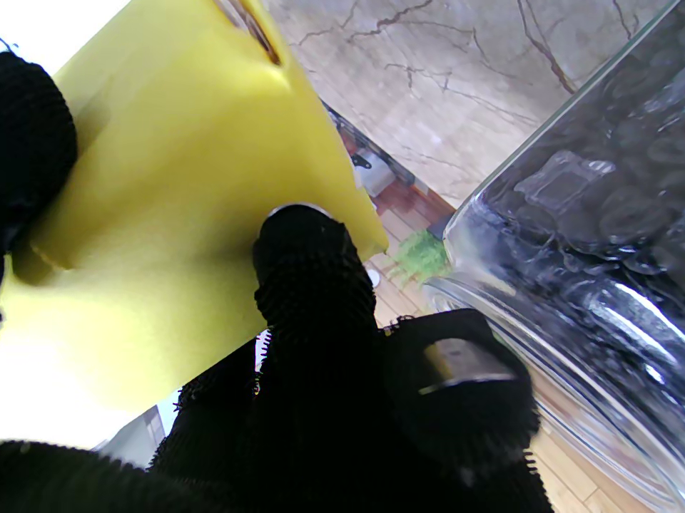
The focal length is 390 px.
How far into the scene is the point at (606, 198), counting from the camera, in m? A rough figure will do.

About 0.10 meters

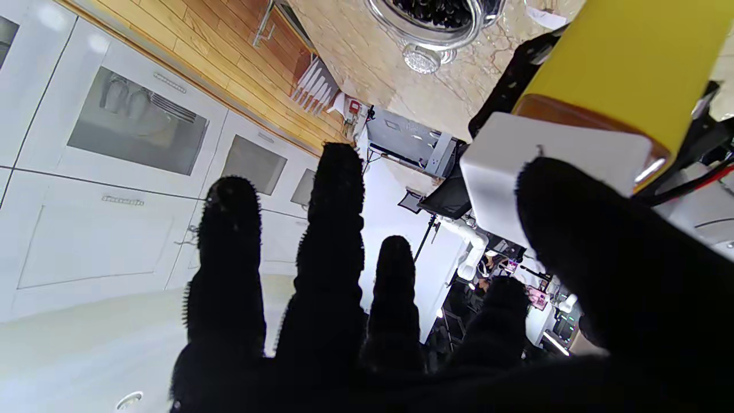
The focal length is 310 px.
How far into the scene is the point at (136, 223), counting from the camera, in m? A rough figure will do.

About 0.57 meters

